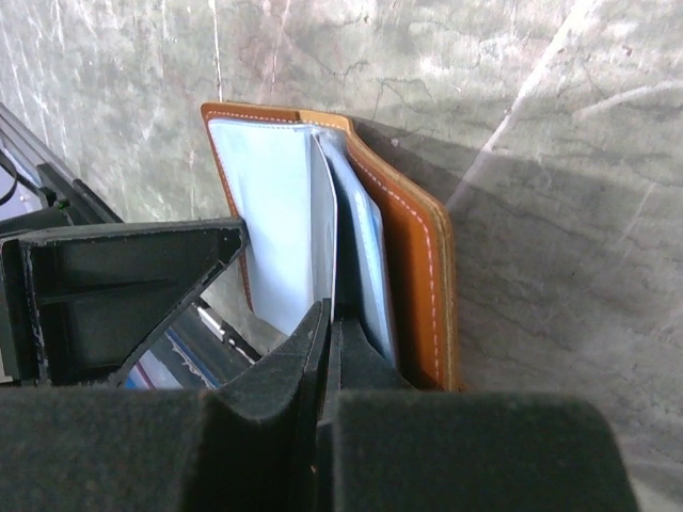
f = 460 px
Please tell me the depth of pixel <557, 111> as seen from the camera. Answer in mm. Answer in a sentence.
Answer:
In camera coordinates, pixel <557, 111> has a depth of 95 mm.
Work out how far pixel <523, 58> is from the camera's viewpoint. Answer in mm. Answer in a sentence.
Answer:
In this image, the depth of pixel <523, 58> is roughly 96 mm.
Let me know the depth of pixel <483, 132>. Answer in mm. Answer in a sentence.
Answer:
Pixel <483, 132> lies at roughly 109 mm from the camera.
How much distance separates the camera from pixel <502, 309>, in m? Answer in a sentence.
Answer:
The z-distance from the camera to pixel <502, 309> is 0.124 m.
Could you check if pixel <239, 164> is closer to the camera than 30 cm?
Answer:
yes
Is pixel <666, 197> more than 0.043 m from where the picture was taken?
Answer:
yes
